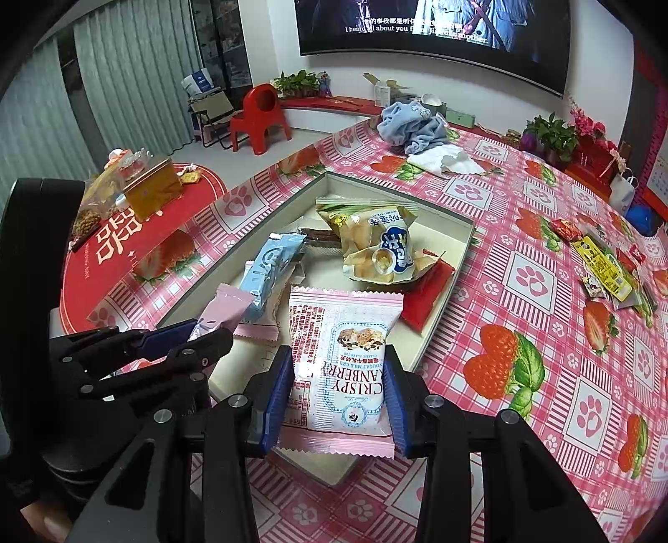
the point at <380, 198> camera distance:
31.3 cm
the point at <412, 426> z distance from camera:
6.8 cm
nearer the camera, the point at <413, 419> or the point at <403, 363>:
The point at <413, 419>
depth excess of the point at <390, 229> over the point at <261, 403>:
12.5 cm
